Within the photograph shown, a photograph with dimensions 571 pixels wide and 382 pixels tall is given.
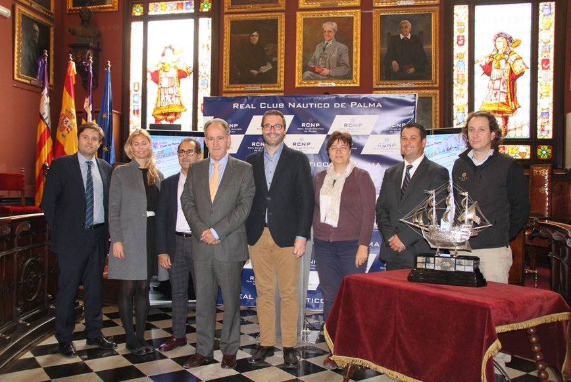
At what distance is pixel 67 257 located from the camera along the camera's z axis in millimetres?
3360

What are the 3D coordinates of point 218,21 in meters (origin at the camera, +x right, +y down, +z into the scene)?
(-1.16, -2.93, 8.22)

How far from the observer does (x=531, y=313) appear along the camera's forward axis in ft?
7.04

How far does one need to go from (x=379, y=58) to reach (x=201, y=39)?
312 cm

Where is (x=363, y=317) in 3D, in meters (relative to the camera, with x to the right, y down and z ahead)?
(0.41, 0.66, 2.48)

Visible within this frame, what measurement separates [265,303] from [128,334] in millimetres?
1031

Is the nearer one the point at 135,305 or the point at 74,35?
the point at 135,305

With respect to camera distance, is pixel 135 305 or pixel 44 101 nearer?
pixel 135 305

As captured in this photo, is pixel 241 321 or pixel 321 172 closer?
pixel 321 172

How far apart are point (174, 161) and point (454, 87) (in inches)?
190

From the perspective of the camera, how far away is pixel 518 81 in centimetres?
766

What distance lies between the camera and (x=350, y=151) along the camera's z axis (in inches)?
134

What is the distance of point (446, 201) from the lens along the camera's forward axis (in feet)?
8.44

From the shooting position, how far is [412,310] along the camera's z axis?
7.39ft

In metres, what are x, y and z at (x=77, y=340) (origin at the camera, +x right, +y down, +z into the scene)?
(-1.62, 1.17, 3.73)

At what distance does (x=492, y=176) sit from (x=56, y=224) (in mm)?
2910

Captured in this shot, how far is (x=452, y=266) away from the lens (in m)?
2.37

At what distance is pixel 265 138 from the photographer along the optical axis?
327 centimetres

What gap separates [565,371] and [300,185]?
1.80 meters

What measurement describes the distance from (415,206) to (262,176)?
3.38ft

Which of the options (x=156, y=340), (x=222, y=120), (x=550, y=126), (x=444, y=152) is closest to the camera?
(x=222, y=120)

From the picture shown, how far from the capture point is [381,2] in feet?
25.5

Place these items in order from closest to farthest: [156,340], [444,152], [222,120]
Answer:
[222,120] → [156,340] → [444,152]
